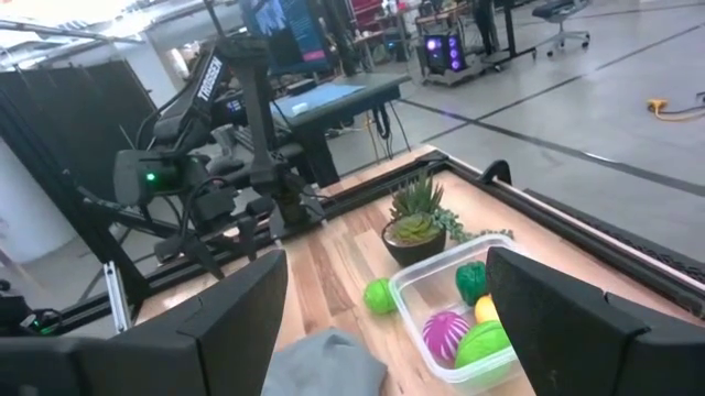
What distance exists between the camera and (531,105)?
3.304 meters

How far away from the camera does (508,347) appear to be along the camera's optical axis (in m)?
0.338

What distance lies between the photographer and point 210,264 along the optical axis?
52.9 cm

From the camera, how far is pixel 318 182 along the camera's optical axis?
3.867ft

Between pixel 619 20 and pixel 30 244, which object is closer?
pixel 30 244

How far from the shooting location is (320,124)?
3.766 ft

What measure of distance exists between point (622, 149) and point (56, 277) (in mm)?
4586

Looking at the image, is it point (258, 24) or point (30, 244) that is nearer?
point (258, 24)

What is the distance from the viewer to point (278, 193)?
2.462ft

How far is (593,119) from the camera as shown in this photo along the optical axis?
266.3 centimetres

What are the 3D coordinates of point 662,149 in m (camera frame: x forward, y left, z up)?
(2.082, -1.813, 0.300)

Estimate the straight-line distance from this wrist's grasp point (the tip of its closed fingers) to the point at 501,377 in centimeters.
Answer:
32.2

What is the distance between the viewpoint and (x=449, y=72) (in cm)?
460.3

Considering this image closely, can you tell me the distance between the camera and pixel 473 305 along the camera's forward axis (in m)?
0.456

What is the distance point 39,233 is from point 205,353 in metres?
4.837

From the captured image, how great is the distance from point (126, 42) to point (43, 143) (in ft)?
15.683

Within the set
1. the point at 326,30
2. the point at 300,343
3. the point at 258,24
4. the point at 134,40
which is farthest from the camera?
the point at 134,40

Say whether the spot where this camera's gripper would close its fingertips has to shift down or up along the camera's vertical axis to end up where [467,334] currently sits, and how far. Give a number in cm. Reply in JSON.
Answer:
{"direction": "down", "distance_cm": 12.4}

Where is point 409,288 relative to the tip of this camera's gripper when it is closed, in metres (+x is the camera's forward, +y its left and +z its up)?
(0.426, -0.072, -0.114)

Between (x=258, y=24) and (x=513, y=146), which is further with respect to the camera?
(x=513, y=146)

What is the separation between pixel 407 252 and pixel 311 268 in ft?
0.671

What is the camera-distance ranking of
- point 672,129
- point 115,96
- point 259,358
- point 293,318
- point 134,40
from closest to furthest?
point 259,358, point 293,318, point 672,129, point 115,96, point 134,40

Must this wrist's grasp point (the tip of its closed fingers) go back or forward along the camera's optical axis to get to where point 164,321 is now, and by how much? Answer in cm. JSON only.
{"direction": "back", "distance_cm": 4.6}

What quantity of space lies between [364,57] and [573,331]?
5276mm

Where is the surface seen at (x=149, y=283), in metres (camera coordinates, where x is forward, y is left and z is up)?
(0.765, 0.440, -0.179)

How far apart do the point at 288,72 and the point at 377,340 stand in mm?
1059

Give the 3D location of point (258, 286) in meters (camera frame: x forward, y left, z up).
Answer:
(0.081, 0.022, -0.020)
